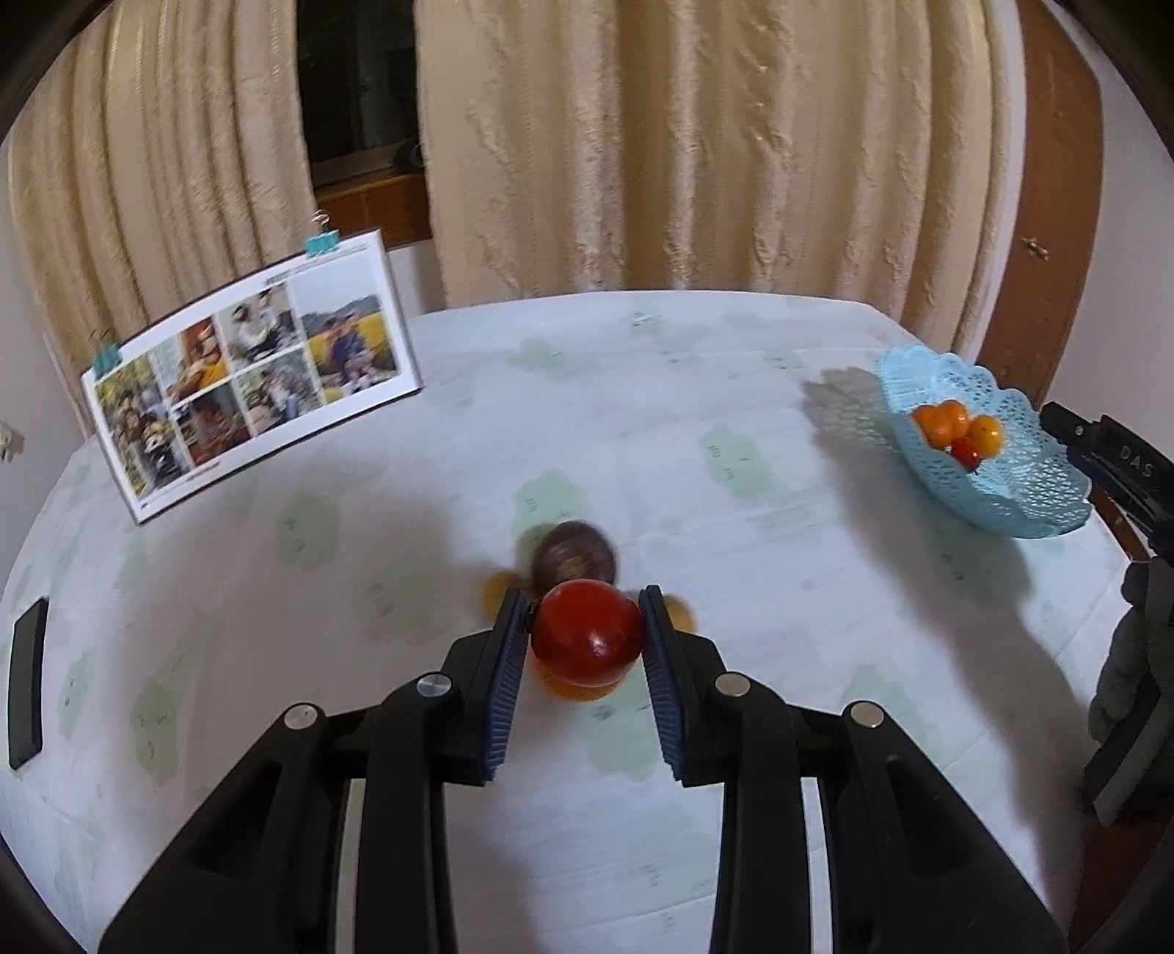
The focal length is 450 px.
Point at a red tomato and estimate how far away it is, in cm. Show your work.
Pixel: (588, 630)
Edges: (540, 602), (632, 663)
Apparent size = sqrt((632 - 540)^2 + (663 - 602)^2) = 110 px
Actual size ≈ 2.7 cm
Distance from the camera = focal length * actual size / apparent size = 450 * 2.7 / 110 = 11.0 cm
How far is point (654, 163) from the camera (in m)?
0.526
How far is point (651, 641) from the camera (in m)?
0.096
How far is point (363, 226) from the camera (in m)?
0.562
